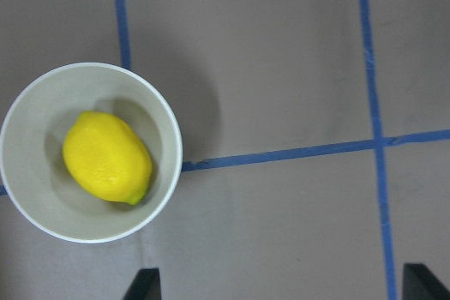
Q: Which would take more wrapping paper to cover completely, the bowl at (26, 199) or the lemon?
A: the bowl
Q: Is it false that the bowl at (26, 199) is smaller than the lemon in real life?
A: yes
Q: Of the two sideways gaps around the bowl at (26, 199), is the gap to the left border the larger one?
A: no
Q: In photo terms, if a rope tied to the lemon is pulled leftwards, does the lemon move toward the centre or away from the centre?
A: away from the centre
